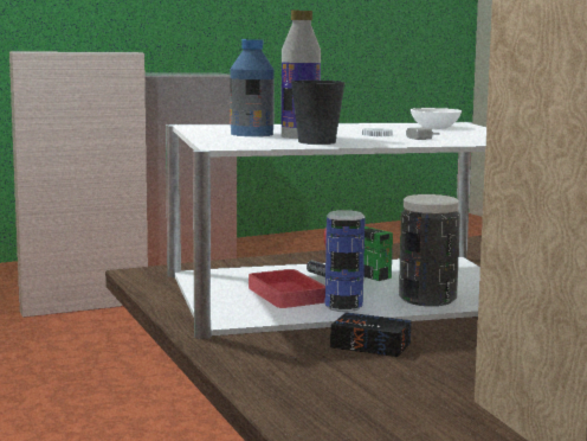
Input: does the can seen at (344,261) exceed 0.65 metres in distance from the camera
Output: Yes
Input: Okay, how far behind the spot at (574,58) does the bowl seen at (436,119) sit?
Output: Approximately 0.65 metres
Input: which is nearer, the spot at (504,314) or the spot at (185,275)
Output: The spot at (504,314)
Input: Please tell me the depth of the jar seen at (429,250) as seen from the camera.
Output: Approximately 1.33 metres
